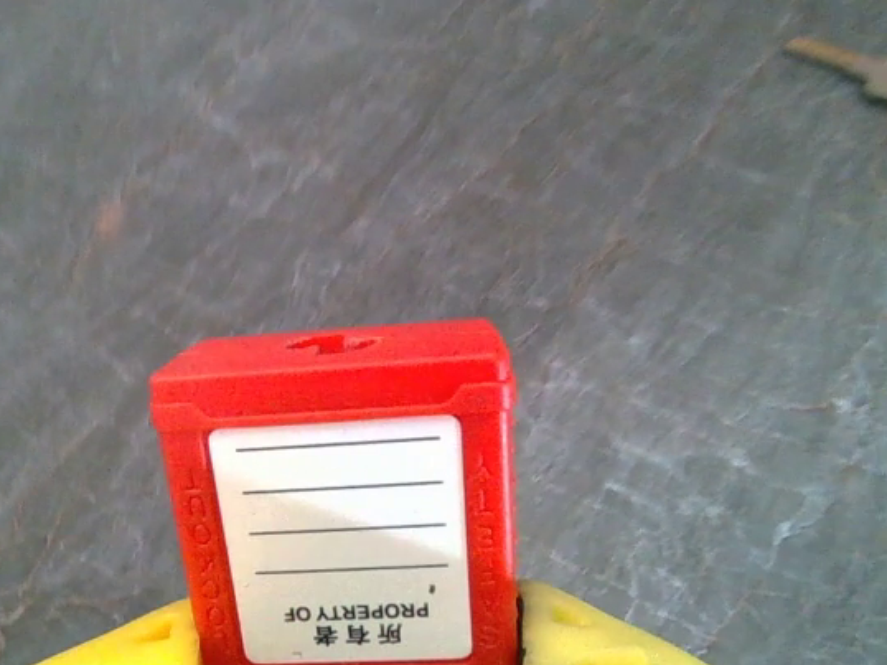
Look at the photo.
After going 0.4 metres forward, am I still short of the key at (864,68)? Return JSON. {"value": false}
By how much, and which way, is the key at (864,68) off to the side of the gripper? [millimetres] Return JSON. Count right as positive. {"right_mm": 177}
